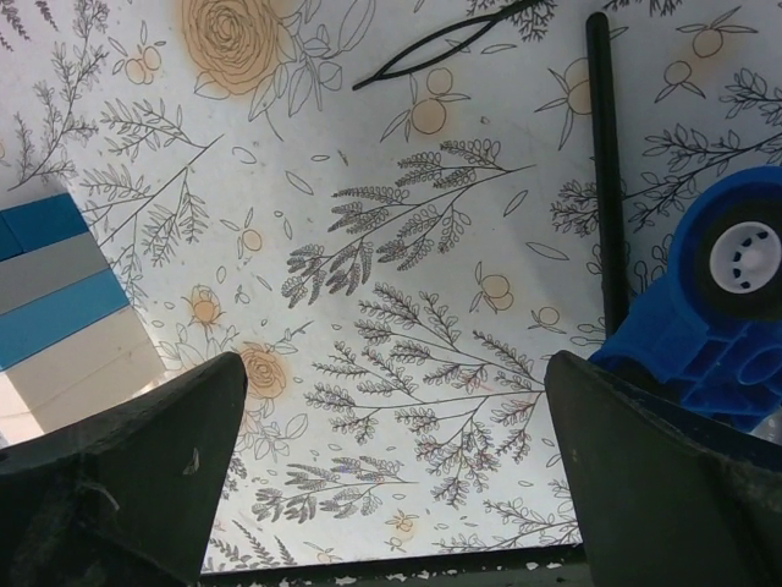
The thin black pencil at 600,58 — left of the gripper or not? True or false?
false
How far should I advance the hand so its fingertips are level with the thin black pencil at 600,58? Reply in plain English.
Projected onto the approach axis, the distance from the fingertips to the thin black pencil at 600,58 comes to 5.8cm.
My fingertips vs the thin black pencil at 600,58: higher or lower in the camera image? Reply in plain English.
In the camera image, the fingertips appear lower than the thin black pencil at 600,58.
